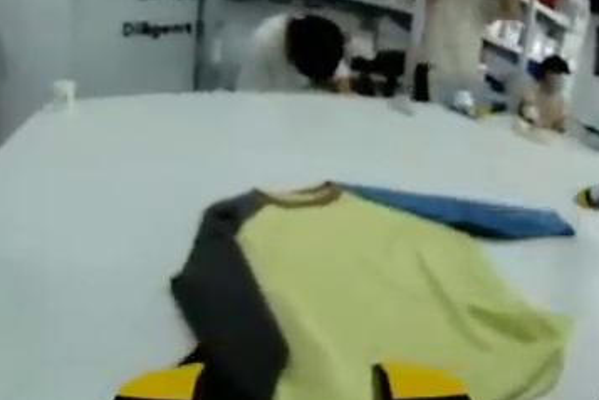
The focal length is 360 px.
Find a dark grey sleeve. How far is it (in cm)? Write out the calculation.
Position in the image: (220, 300)
Opposite edges: (182, 316), (265, 302)
Size in pixels = sqrt((265 - 182)^2 + (316 - 302)^2) = 84 px
True size: about 7.2 cm
Depth = focal length * true size / size in pixels = 360 * 7.2 / 84 = 30.9 cm
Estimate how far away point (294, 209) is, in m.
0.47
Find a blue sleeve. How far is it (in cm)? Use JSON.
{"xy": [489, 221], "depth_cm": 48.9}
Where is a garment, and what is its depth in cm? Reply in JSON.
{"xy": [309, 288], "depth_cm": 33.8}
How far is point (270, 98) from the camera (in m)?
1.09
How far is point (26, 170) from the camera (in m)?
0.49
